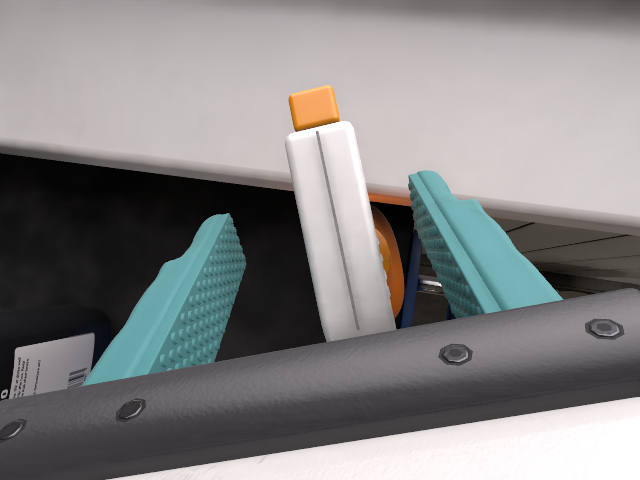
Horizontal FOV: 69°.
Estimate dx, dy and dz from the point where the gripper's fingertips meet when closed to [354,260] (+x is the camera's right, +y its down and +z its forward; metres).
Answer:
(0.010, 0.014, -0.035)

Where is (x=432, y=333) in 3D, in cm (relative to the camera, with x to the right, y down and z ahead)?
(1.8, 1.5, 7.2)

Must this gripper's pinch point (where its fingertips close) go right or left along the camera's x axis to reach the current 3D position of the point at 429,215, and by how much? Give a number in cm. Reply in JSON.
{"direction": "right", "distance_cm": 3.2}

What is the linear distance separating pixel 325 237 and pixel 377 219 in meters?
0.126

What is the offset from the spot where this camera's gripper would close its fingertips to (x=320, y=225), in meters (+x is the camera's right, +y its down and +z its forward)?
(-0.001, 0.003, -0.033)

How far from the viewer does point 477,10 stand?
0.245 m

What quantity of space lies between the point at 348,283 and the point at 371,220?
2.2 cm

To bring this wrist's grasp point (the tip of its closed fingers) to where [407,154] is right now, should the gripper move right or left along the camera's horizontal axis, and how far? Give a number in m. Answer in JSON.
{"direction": "right", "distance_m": 0.045}

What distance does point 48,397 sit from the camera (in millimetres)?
80

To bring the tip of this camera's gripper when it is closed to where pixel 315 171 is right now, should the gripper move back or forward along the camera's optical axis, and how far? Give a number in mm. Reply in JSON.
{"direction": "back", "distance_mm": 33}

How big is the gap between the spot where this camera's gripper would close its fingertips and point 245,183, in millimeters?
102

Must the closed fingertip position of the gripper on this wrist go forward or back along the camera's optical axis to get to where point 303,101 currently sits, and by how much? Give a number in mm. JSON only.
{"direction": "back", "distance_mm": 28}

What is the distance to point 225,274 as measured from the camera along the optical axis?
164mm

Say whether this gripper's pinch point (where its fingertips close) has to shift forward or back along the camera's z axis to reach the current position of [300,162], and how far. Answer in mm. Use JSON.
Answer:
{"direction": "back", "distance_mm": 32}

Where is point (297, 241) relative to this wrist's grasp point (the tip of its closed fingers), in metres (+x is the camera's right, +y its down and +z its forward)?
(-0.020, 0.009, 0.194)

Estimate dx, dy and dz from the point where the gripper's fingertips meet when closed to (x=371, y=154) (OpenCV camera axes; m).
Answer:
(0.026, -0.038, 0.061)

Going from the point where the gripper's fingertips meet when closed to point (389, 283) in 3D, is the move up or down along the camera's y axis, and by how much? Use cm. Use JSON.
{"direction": "down", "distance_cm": 3.1}

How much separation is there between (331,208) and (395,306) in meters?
0.139

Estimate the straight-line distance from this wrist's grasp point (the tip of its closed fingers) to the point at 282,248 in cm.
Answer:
19.9

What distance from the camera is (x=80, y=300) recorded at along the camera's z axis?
0.399 metres
